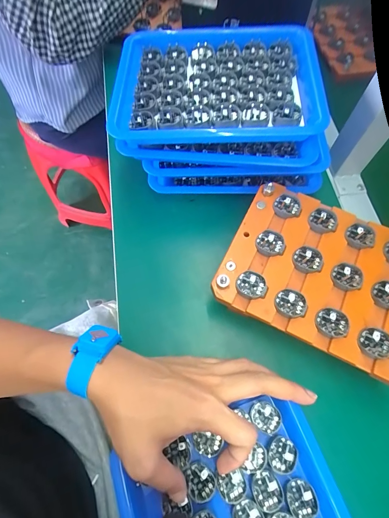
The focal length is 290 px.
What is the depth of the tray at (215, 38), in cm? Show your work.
Endpoints: (108, 105), (327, 101)
Actual size ≈ 23.7 cm
Size in pixels = √((327 - 108)² + (105 - 101)²) = 219 px
Depth = focal length · actual size / size in pixels = 290 · 23.7 / 219 = 31.4 cm
